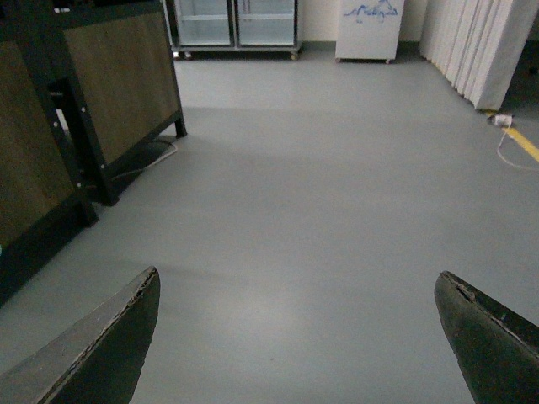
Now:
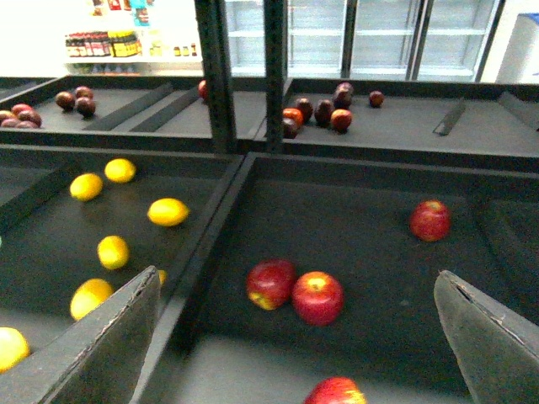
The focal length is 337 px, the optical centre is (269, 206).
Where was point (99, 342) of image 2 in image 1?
on the gripper
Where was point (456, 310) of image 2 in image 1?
on the gripper
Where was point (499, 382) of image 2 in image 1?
on the gripper
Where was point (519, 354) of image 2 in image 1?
on the gripper
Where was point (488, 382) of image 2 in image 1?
on the gripper
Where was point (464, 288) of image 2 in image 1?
on the gripper
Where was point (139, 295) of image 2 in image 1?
on the gripper
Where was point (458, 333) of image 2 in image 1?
on the gripper
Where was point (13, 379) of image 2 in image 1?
on the gripper
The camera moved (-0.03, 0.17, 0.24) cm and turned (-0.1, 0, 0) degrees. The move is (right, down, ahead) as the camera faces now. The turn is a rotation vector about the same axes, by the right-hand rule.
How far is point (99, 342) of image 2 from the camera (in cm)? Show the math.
Match in image 1: it moves with the camera, so can't triangulate
Estimated depth ≈ 7.0 cm
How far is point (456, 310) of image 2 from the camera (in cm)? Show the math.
Match in image 1: it moves with the camera, so can't triangulate
Estimated depth ≈ 9.0 cm
